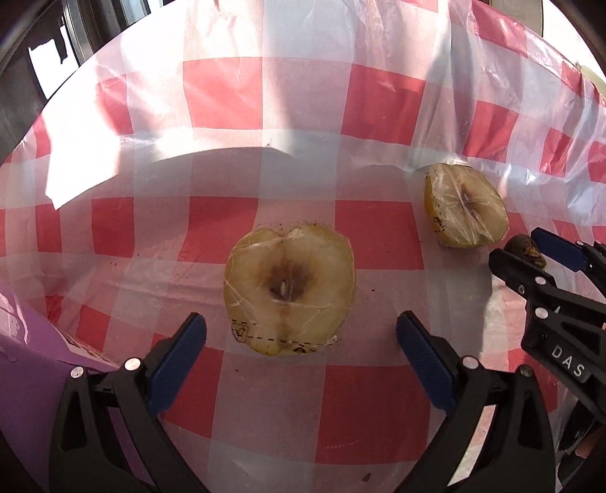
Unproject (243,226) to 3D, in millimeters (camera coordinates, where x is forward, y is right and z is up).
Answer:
(164, -42, 17)

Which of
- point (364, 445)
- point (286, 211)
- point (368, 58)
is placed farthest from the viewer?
point (286, 211)

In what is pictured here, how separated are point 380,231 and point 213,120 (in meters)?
0.141

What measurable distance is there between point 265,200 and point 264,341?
4.35 inches

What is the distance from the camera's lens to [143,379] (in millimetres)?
57

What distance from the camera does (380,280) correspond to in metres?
0.130

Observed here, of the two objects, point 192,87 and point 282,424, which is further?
point 192,87

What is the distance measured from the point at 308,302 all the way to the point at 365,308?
4.2 cm

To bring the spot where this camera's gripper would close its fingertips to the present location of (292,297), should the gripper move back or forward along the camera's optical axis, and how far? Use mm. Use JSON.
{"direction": "back", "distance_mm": 31}

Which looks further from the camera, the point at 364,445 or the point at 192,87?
the point at 192,87

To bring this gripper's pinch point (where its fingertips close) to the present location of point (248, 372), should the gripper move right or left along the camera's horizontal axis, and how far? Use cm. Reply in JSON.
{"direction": "left", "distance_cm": 2.9}

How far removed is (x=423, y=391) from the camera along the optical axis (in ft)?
0.304

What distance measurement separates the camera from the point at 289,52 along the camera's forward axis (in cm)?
10.7

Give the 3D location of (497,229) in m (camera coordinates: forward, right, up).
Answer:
(0.108, 0.123, 0.013)

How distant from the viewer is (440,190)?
0.121m

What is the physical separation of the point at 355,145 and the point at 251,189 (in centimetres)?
8.6

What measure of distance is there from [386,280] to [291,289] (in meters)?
0.061

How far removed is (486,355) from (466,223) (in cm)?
7.9

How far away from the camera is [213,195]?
0.170 metres

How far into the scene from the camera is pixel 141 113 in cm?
12.6

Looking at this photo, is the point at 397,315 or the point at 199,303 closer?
the point at 397,315

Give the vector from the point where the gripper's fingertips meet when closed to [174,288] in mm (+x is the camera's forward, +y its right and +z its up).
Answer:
(15, -90, 7)

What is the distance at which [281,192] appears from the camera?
172 mm

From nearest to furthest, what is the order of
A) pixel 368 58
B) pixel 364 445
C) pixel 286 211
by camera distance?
1. pixel 364 445
2. pixel 368 58
3. pixel 286 211

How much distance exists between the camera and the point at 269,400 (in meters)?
0.102

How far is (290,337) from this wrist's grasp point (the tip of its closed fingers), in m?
0.038

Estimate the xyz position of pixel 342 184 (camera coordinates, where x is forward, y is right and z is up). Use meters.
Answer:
(0.170, 0.030, 0.049)
